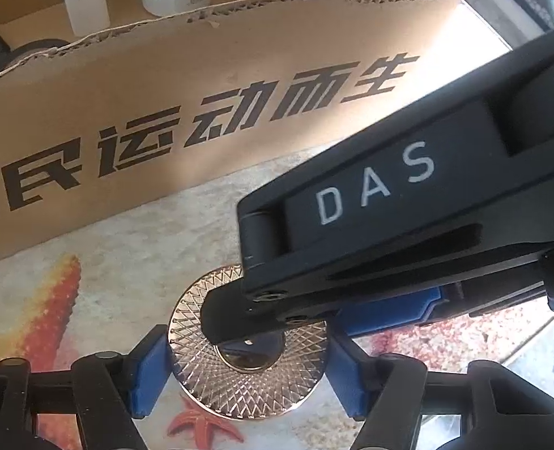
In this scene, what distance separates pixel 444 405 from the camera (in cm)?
8.8

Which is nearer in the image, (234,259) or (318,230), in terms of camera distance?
(318,230)

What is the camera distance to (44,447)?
0.06 metres

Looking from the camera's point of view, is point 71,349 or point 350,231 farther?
point 71,349

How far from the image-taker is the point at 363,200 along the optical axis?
0.201 ft

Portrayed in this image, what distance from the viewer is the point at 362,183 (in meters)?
0.06

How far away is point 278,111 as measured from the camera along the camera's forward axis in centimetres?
18.3

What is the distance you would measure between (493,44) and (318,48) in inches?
10.23

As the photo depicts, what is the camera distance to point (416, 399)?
8.1 cm

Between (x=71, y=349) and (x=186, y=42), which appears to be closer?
(x=186, y=42)

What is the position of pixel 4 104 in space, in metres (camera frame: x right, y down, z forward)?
(-0.081, -0.037, 0.105)

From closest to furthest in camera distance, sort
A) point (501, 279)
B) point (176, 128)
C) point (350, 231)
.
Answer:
1. point (350, 231)
2. point (501, 279)
3. point (176, 128)

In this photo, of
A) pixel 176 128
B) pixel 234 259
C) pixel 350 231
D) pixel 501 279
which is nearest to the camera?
pixel 350 231

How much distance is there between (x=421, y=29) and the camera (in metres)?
0.17

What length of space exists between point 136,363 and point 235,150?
4.62 inches

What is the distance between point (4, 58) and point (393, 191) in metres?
0.27

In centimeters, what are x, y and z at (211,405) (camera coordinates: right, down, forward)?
(-2.1, 5.8, 12.7)

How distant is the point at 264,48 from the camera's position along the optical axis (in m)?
0.14

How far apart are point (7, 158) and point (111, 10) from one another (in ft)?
0.65

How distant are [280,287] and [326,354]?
6.9 centimetres

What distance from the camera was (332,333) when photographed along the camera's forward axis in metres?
0.13

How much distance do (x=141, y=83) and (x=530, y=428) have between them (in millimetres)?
141

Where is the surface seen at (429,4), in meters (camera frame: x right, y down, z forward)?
(0.064, -0.092, 0.152)
